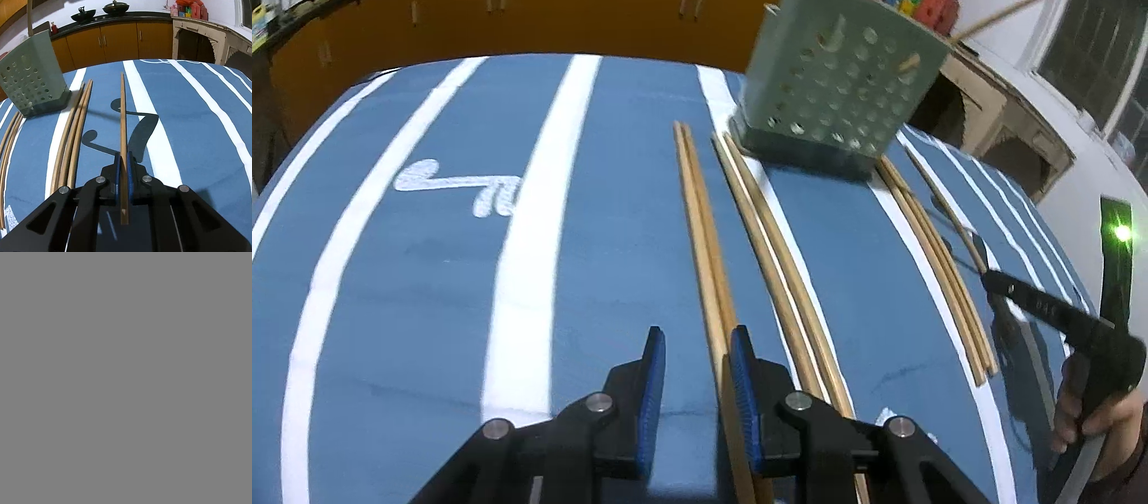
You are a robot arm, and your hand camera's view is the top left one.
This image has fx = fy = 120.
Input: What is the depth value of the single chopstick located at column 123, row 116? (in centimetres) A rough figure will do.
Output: Close to 17 centimetres.
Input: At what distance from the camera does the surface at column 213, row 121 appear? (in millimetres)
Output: 151 millimetres.
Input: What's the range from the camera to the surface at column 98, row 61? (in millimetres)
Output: Estimated at 1206 millimetres.
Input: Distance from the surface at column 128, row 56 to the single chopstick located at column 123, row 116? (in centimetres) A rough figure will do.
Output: About 131 centimetres.
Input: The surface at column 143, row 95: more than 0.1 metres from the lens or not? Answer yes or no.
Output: Yes.
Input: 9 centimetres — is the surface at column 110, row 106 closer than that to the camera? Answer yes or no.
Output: No.
